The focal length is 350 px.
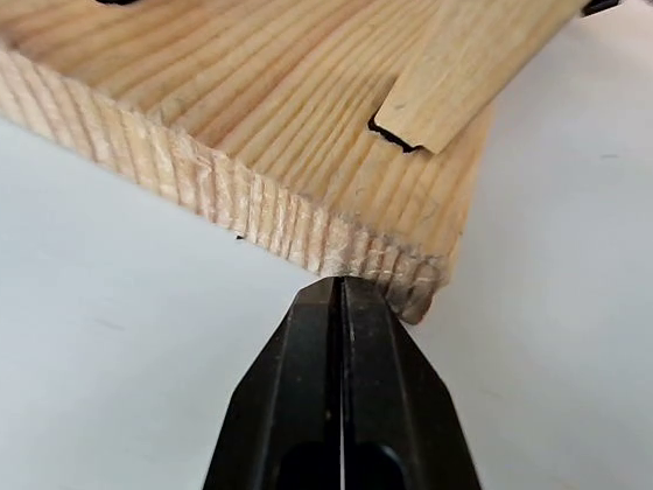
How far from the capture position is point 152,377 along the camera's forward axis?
0.246 feet

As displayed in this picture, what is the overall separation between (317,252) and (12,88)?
0.093 m

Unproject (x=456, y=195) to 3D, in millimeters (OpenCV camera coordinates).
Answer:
(35, -13, 96)

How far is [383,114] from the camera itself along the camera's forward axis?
0.102m

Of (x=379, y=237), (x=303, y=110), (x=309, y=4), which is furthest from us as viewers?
(x=309, y=4)

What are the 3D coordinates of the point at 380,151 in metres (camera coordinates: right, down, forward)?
(0.015, -0.026, 0.101)

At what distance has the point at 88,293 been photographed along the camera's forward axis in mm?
85

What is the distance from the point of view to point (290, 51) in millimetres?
120

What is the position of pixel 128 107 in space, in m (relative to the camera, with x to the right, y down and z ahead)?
(-0.048, -0.033, 0.089)

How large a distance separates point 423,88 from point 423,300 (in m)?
0.054

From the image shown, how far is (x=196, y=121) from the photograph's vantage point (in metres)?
0.092

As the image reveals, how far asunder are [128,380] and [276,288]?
0.039 meters

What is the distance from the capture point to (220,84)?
0.103m

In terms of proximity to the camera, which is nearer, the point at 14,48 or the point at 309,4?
the point at 14,48

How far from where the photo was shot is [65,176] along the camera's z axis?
0.322ft

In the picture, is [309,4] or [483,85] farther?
[309,4]

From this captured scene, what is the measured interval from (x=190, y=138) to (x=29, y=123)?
0.052 m

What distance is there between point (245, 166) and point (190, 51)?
4.6cm

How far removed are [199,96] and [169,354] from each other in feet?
0.221

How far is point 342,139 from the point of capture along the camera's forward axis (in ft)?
0.333

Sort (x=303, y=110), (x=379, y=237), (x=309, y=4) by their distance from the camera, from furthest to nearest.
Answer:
(x=309, y=4)
(x=303, y=110)
(x=379, y=237)

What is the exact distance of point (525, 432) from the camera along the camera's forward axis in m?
0.082

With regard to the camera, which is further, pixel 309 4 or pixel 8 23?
pixel 309 4
